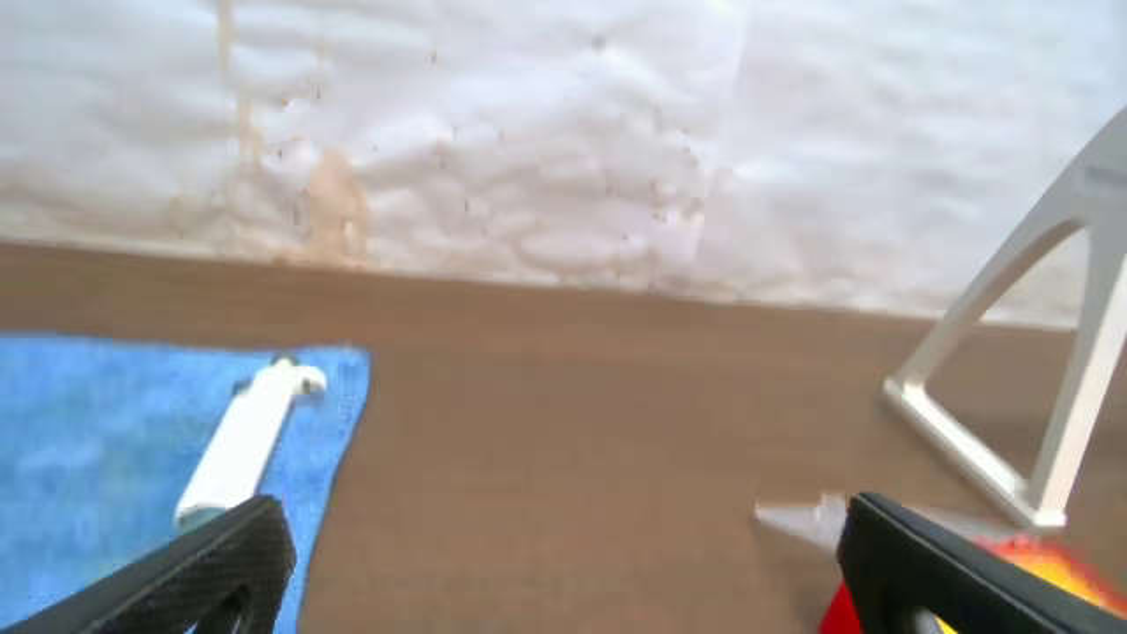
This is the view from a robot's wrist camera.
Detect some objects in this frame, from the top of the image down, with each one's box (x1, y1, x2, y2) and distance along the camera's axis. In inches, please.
- white plastic stand: [884, 109, 1127, 528], 14.2 in
- blue cloth: [0, 336, 370, 632], 13.1 in
- white plastic stand: [174, 356, 328, 527], 12.0 in

